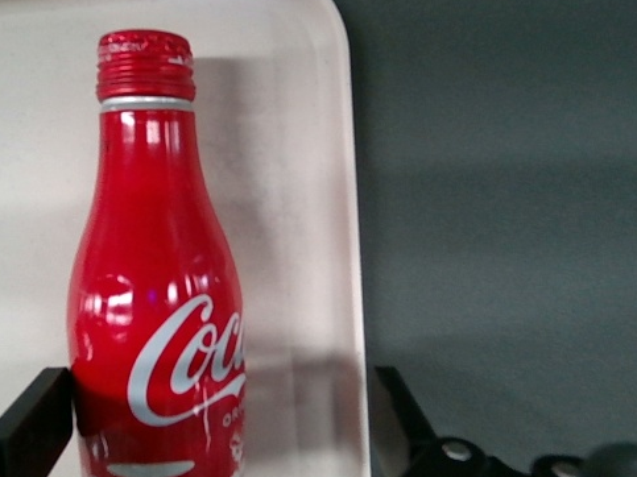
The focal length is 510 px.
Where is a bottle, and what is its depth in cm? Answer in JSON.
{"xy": [154, 294], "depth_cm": 12.8}
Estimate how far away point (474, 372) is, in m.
0.179
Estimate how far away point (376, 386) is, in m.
0.130
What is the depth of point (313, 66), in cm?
17.2
